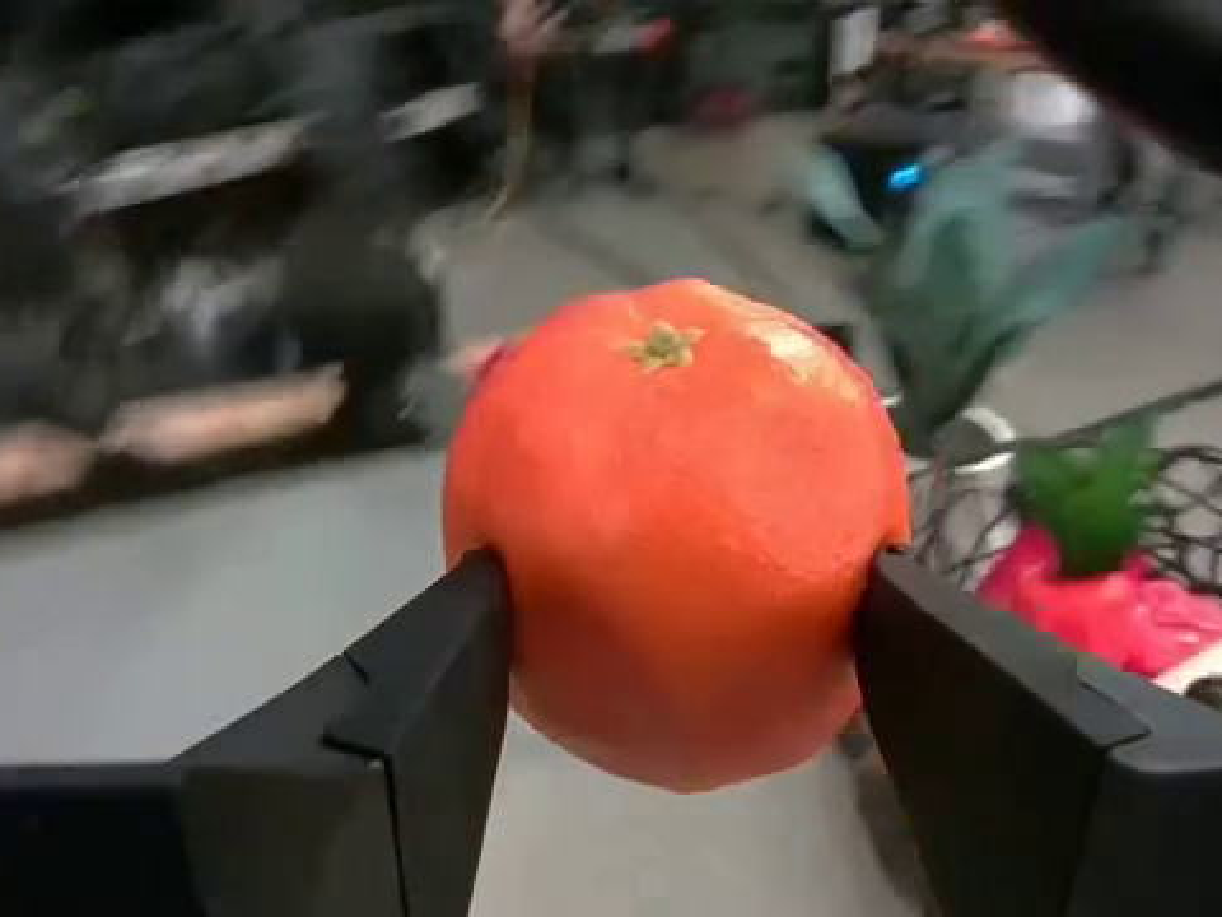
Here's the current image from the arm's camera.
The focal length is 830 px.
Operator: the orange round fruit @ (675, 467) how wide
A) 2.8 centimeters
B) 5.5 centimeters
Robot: B) 5.5 centimeters
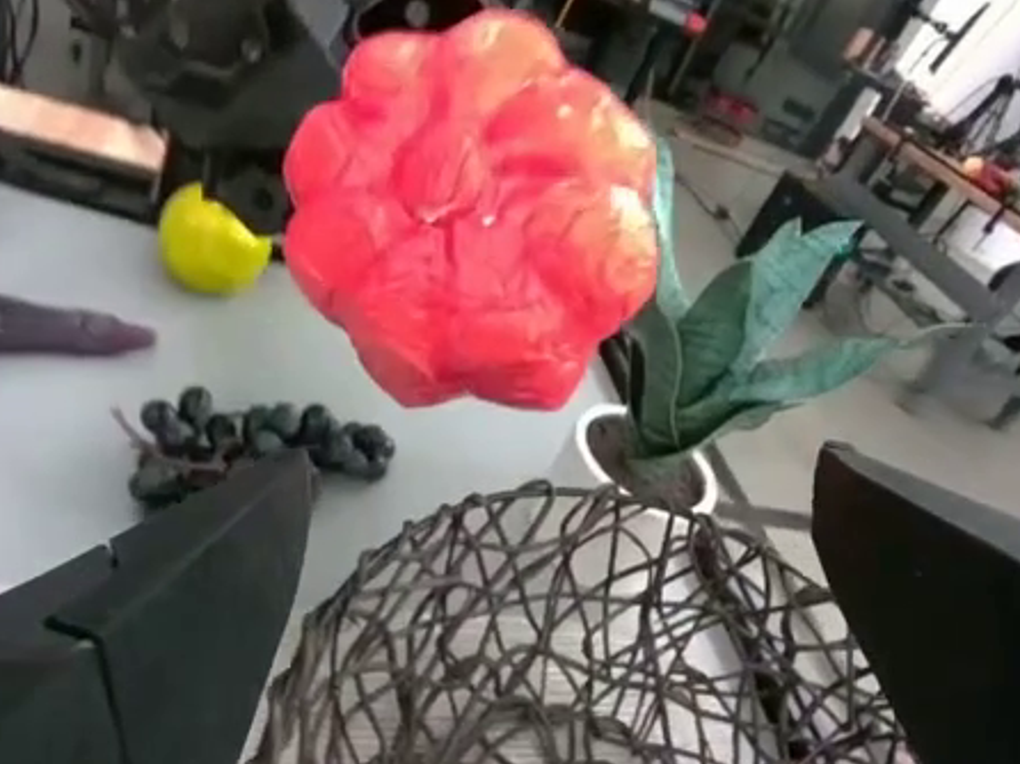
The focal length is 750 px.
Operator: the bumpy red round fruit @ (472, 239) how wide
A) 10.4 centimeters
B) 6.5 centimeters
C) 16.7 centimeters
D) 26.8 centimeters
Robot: B) 6.5 centimeters
